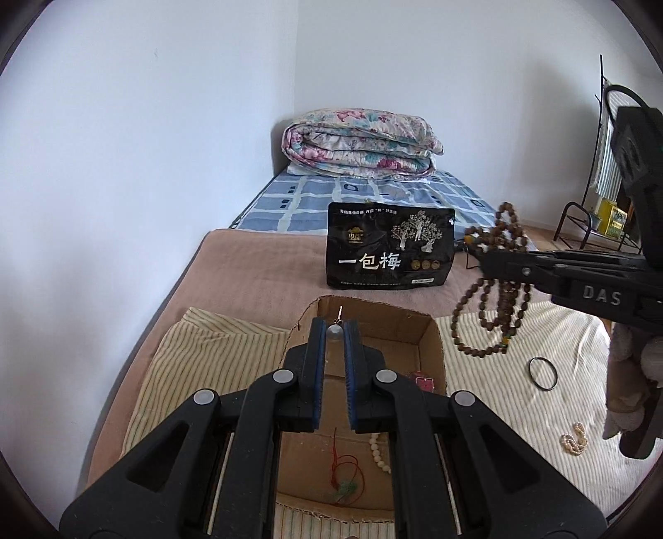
What's the 3D distance the small pearl earring @ <335, 329> to the open cardboard box @ <431, 344>?
A: 11.2 centimetres
B: 23.6 centimetres
B

How distant is the black snack bag @ <389, 248> from the folded floral quilt @ <360, 143>?
A: 21.2 centimetres
B: 79.6 centimetres
C: 41.1 centimetres
D: 154.4 centimetres
B

How far into the scene is the striped cloth @ <497, 393>, counting from the camera?
A: 15.4 centimetres
B: 80.1 centimetres
C: 26.7 centimetres
D: 46.2 centimetres
C

What is the distance between the point at <407, 246> and the striped cloth @ <497, 393>, measured point to point?
A: 29.2 centimetres
B: 79.9 centimetres
C: 48.3 centimetres
D: 132.1 centimetres
A

Need to know how much deeper the black snack bag @ <389, 248> is than the small pearl earring @ <335, 329>.
A: 32.2 centimetres
B: 18.3 centimetres
C: 56.8 centimetres
A

